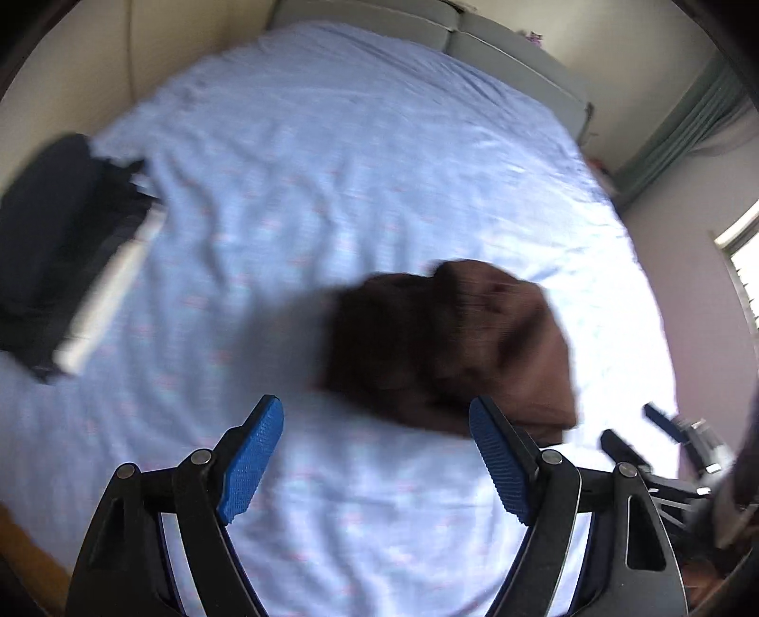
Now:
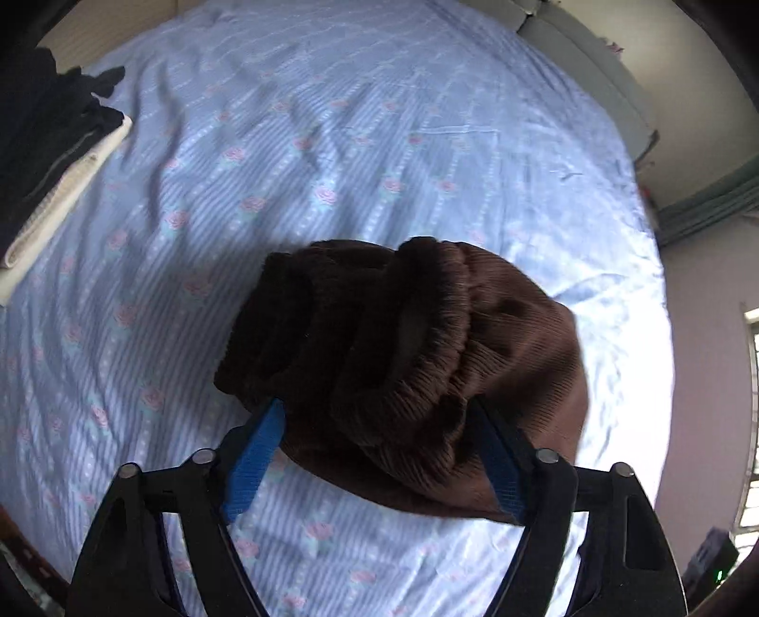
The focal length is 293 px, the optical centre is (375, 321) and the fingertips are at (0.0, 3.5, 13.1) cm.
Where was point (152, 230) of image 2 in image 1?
[224, 291]
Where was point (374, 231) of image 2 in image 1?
[390, 265]
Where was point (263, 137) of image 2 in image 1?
[288, 209]
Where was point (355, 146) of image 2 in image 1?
[359, 205]
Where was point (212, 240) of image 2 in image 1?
[279, 292]
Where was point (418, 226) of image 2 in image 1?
[418, 254]
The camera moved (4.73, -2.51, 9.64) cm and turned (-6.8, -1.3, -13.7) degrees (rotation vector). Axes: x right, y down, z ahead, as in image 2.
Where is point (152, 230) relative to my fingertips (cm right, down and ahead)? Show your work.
In image 1: (224, 291)
Lens distortion: too large to triangulate
Estimated depth ≈ 18.2 cm
Right of the camera ≈ -18.5 cm
Down from the camera ≈ -7.6 cm
Offset = (right, down, depth) - fingertips = (-18.5, -7.6, 18.2) - (0.0, 3.5, 13.1) = (-18.5, -11.1, 5.1) cm
Between the fingers? no
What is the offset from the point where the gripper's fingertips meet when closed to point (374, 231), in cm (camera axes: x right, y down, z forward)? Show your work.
In image 1: (390, 265)
Lens distortion: small
With the camera's turn undone = (390, 265) rotated by (6.8, 1.3, 13.7) degrees = (415, 234)
Shift in x = 415 - 374 = 41 px
Pixels from centre = 415 - 375 = 40 px
Depth = (focal length × move right - pixels from centre × move ahead) / shift = (293 × 4.73 - 40 × 9.64) / 41 = (1385.89 - 385.6) / 41 = 1000.29 / 41 = 24.4 cm
Right of the camera ≈ -0.1 cm
Down from the camera ≈ -7.8 cm
Offset = (right, down, depth) - fingertips = (-0.1, -7.8, 24.4) - (0.0, 3.5, 13.1) = (-0.1, -11.3, 11.3) cm
Between the fingers? no
